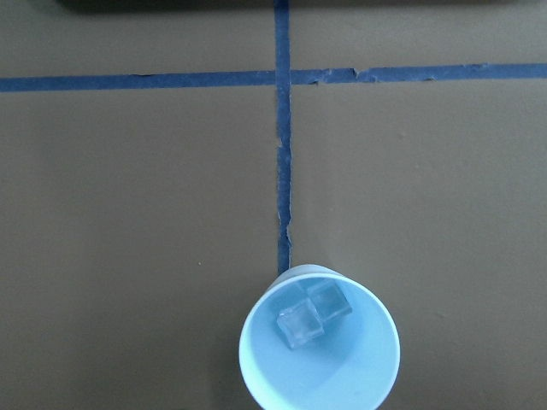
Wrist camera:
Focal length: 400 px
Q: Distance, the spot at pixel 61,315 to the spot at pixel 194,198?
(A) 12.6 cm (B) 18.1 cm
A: (A)
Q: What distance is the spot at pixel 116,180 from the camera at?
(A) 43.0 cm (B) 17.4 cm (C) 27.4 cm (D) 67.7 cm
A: (C)
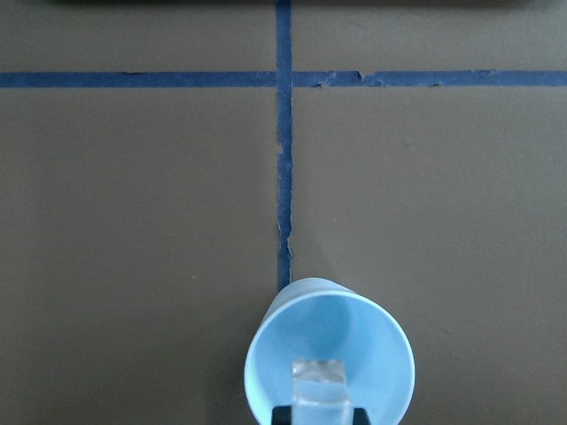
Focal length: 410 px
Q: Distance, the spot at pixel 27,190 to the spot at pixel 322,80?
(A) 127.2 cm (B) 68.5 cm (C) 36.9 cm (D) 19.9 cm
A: (D)
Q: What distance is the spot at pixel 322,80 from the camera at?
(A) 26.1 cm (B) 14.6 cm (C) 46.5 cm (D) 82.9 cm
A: (A)
